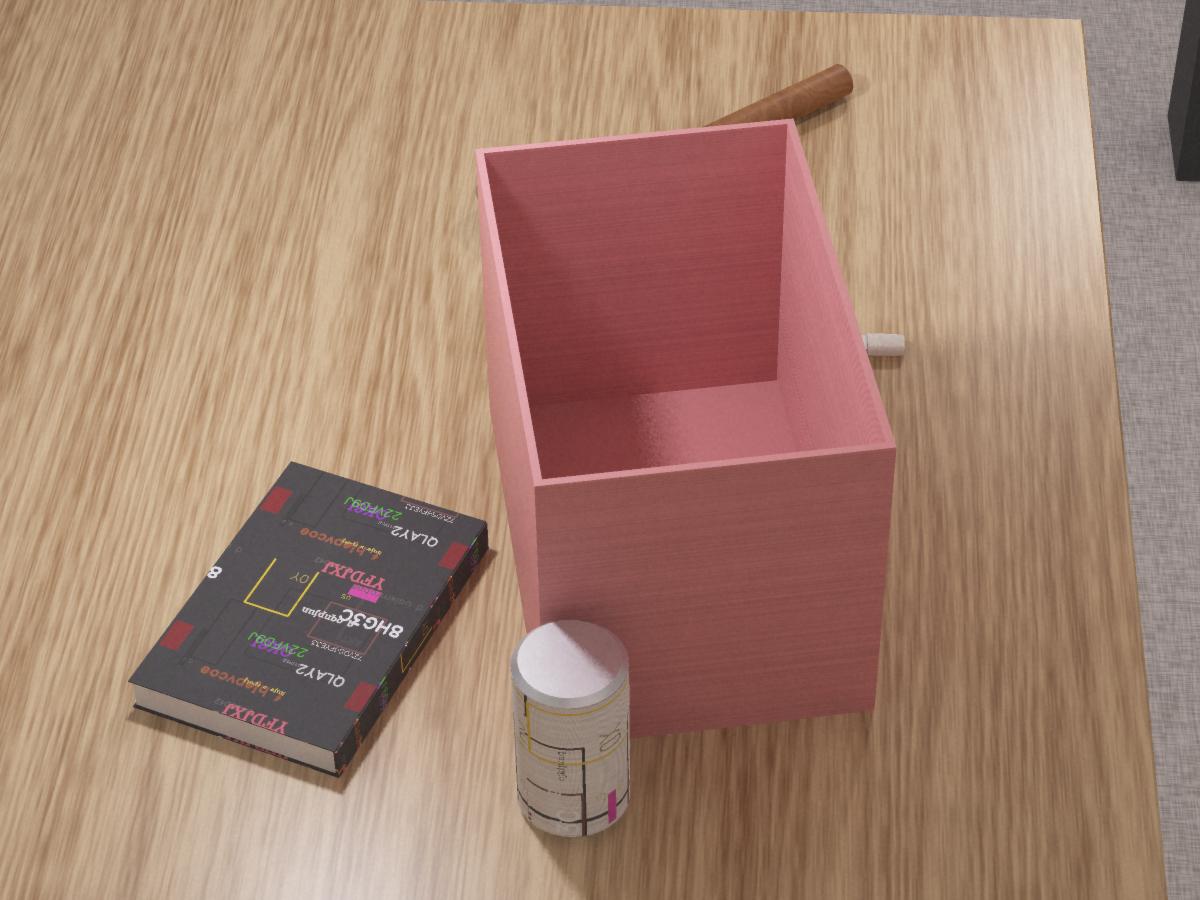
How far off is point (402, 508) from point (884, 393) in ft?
1.13

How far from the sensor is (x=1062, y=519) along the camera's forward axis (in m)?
1.79

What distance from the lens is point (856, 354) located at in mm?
1587

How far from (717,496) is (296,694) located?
30.3cm

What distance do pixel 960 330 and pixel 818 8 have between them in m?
1.87

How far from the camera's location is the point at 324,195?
204.1 centimetres

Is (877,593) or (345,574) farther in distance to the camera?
(345,574)

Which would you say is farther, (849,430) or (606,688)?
(849,430)

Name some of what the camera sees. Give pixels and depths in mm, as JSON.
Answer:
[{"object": "plug", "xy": [884, 344], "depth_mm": 1901}, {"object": "can", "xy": [571, 727], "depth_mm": 1537}]

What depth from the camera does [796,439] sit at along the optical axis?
1.83m

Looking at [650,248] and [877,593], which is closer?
[877,593]

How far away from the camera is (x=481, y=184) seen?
1695 mm

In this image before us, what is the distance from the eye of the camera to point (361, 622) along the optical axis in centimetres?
170.2

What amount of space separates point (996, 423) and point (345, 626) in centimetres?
46.6

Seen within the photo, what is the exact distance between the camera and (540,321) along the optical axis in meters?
1.82

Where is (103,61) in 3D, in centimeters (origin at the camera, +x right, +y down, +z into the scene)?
(-38.6, -30.2, 216.4)

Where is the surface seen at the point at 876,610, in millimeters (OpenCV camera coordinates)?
(161, 93, 1615)

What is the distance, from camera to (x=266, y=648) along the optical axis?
5.535 feet
